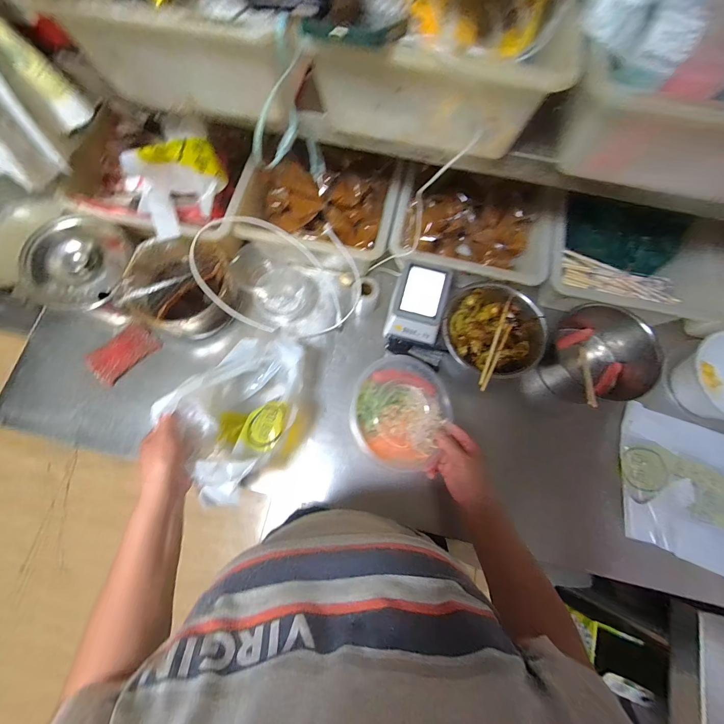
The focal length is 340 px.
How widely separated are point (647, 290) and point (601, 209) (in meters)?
0.186

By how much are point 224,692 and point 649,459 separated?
70.2cm

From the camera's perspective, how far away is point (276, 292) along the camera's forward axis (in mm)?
663

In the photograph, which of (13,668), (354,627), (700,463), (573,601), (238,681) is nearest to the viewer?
(238,681)

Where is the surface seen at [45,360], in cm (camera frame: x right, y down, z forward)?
(-59.3, -0.2, 64.2)

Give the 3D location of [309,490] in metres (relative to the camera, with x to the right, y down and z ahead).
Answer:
(-0.210, 0.516, 1.381)

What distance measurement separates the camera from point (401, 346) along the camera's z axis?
0.647 meters

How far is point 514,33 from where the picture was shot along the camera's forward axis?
15.43 inches

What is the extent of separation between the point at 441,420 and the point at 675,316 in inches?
19.76

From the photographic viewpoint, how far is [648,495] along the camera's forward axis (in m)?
0.592

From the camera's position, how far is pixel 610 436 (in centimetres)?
63.2

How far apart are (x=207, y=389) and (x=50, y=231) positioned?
0.428 meters

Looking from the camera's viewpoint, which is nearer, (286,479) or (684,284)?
(684,284)

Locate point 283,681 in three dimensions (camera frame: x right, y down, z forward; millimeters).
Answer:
(-52, 210, 226)

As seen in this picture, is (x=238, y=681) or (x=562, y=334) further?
(x=562, y=334)

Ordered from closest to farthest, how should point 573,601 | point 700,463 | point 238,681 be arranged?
point 238,681 < point 700,463 < point 573,601

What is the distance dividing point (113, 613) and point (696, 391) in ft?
3.026

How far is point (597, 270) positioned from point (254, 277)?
681 millimetres

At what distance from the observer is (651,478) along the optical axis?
0.598 meters

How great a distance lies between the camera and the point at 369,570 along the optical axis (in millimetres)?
317

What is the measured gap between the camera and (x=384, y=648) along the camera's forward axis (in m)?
0.253

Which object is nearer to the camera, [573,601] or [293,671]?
[293,671]

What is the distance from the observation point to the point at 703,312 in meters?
0.625
